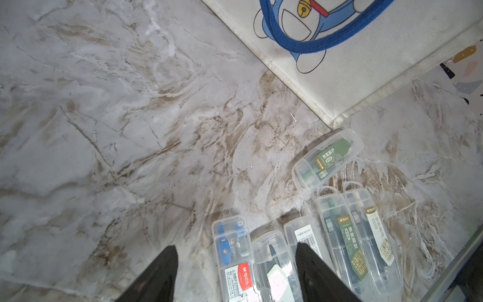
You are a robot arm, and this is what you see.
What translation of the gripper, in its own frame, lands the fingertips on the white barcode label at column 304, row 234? 3.2 inches right, 3.5 inches down and 3.4 inches forward
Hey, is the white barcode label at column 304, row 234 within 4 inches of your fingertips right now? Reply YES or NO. NO
